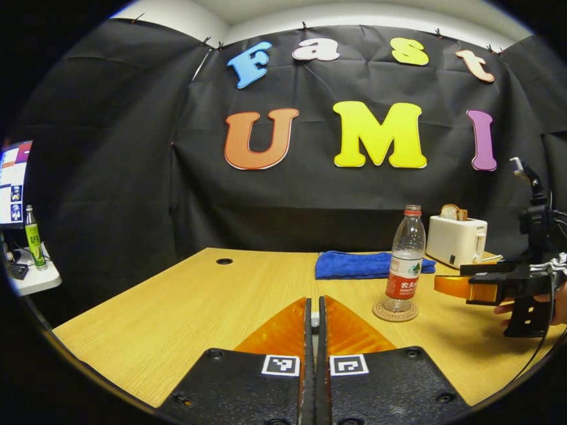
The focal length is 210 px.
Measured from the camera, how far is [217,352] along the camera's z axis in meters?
0.07

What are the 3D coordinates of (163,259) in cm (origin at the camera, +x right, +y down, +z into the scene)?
(-52.3, 22.4, 76.4)

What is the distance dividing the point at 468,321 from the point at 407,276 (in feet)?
0.54

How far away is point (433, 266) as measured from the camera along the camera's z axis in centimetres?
43.8

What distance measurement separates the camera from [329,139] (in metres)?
0.70

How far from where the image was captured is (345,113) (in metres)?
0.67

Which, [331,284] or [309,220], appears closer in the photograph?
[331,284]

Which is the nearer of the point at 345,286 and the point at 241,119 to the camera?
the point at 345,286

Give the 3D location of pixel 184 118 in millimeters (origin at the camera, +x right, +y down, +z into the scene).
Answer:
(-496, -496, 820)

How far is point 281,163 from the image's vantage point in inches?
29.36

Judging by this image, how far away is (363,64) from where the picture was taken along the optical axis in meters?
0.64

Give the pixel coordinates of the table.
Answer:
(194,308)

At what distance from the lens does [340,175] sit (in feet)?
2.26

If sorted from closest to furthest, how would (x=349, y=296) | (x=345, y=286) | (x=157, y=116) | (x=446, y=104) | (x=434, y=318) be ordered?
(x=434, y=318) < (x=349, y=296) < (x=345, y=286) < (x=446, y=104) < (x=157, y=116)

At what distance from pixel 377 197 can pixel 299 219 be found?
0.936ft

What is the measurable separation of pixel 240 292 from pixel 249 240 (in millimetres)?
377

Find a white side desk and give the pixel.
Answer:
(33,280)

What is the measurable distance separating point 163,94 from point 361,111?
0.89m

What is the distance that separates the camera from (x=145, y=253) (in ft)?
2.29
